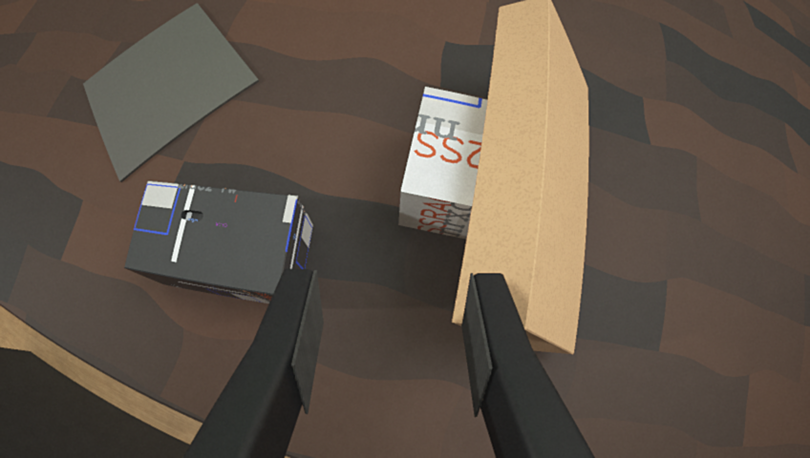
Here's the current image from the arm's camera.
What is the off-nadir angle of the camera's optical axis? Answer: 18 degrees
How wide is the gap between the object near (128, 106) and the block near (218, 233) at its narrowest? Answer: 5 centimetres
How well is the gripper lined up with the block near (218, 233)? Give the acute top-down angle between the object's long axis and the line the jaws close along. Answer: 6 degrees
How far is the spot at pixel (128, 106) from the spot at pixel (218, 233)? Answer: 15 centimetres
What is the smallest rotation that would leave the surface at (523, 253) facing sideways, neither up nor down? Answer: 53 degrees
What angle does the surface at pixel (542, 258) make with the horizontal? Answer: 53 degrees
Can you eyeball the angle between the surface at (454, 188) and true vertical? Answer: 90 degrees
